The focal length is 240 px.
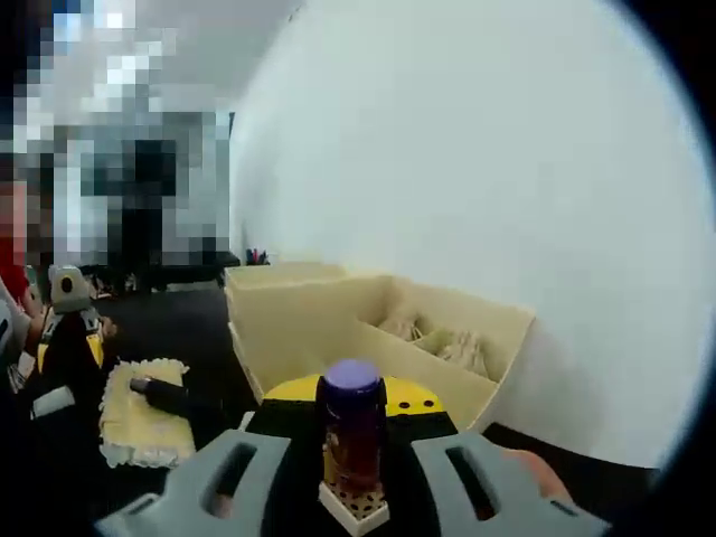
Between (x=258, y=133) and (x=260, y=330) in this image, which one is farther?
(x=258, y=133)

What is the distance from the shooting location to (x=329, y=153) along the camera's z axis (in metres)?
0.484

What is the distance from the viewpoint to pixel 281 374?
0.841ft

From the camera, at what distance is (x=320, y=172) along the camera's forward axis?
1.699ft

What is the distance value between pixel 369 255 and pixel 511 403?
310 millimetres

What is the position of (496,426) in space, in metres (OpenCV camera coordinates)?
(0.165, 0.187, 0.194)

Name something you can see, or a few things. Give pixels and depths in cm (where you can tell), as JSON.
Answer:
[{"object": "drawer", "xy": [439, 336], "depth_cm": 25.0}, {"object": "yellow cloth", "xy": [137, 412]}, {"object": "purple bottle", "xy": [352, 442], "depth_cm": 9.7}]

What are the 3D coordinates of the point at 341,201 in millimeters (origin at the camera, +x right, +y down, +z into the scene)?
(-28, -129, 453)

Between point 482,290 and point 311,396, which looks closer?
point 311,396

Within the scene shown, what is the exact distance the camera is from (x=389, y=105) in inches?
13.12

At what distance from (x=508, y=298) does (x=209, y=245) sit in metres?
1.614

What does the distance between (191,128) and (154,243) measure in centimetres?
177.8

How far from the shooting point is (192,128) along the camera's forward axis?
1800 millimetres

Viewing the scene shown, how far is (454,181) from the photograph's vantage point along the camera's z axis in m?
0.262

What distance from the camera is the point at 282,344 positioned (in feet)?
0.836

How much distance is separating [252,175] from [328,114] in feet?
2.595

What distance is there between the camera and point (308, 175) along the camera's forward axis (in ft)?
1.866

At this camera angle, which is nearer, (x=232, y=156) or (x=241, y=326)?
(x=241, y=326)
